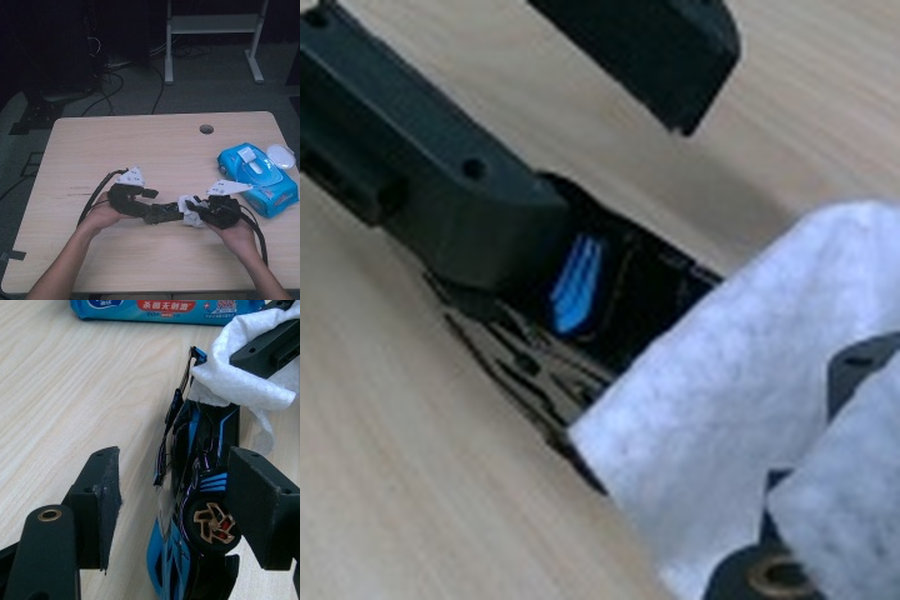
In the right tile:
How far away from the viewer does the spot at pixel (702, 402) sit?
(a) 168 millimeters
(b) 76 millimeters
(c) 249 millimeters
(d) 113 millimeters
d
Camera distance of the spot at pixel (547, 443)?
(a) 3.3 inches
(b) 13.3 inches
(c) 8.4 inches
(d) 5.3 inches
c
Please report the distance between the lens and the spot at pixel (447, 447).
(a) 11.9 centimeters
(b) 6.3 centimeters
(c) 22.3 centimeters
c
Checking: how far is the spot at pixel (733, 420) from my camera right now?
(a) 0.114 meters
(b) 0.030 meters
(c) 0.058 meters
a
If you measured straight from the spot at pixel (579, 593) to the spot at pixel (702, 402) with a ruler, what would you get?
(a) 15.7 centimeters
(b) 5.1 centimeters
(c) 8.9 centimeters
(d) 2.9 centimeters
c
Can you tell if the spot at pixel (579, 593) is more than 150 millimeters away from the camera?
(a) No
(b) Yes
b
